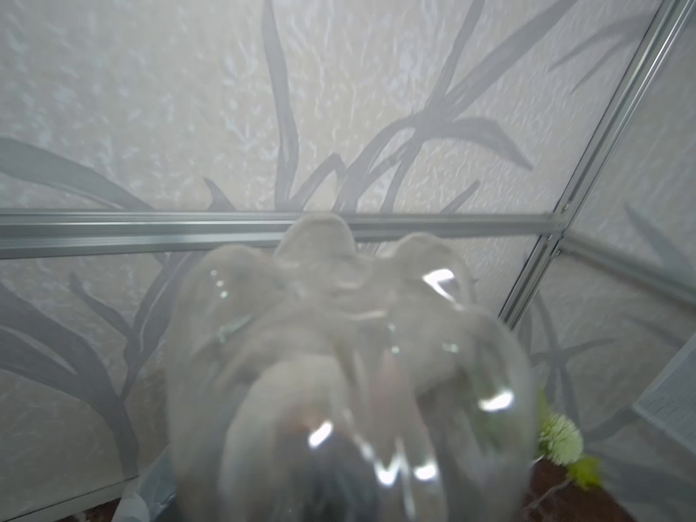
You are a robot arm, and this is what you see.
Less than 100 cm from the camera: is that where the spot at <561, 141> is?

Yes

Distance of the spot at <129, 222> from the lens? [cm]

25.9 cm

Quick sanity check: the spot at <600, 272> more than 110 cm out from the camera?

No

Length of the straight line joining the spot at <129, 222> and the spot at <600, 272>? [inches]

31.2 in

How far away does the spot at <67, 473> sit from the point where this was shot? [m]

0.374 m

